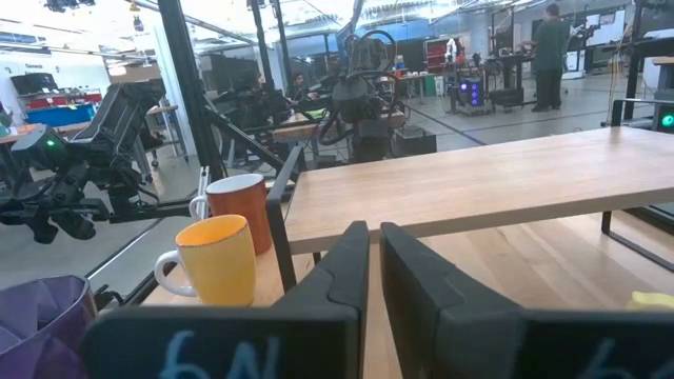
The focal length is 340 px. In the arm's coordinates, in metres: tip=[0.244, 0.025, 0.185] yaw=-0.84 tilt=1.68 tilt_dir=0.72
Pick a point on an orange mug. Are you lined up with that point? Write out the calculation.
Orange mug: pixel (235, 196)
Where the gripper would land if it went straight down: below the picture
Offset right in the picture ~ -0.174 m
Offset up in the picture ~ 0.387 m
Picture right, in the arm's axes = (cos(yaw), sin(yaw)) = (cos(-0.84), sin(-0.84)) = (0.667, -0.745)
Picture up, in the arm's axes = (-sin(yaw), cos(yaw)) = (0.745, 0.667)
Move = offset right * picture right + offset up * picture up = -0.174 * (0.667, -0.745) + 0.387 * (0.745, 0.667) = (0.172, 0.388) m
Target = tip + move = (0.244, 0.025) + (0.172, 0.388) = (0.416, 0.413) m
Length of the move = sqrt(0.172**2 + 0.388**2) = 0.424 m
Lined up (within 0.02 m)? 0.424 >= 0.02, so no
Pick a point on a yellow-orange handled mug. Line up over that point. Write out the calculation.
Yellow-orange handled mug: pixel (214, 254)
Where the gripper would land if it went straight down: below the picture
Offset right in the picture ~ -0.164 m
Offset up in the picture ~ 0.248 m
Picture right, in the arm's axes = (cos(yaw), sin(yaw)) = (cos(-0.84), sin(-0.84)) = (0.667, -0.745)
Picture up, in the arm's axes = (-sin(yaw), cos(yaw)) = (0.745, 0.667)
Move = offset right * picture right + offset up * picture up = -0.164 * (0.667, -0.745) + 0.248 * (0.745, 0.667) = (0.075, 0.288) m
Target = tip + move = (0.244, 0.025) + (0.075, 0.288) = (0.319, 0.313) m
Length of the move = sqrt(0.075**2 + 0.288**2) = 0.298 m
Lined up before moving (within 0.02 m)? 0.298 >= 0.02, so no
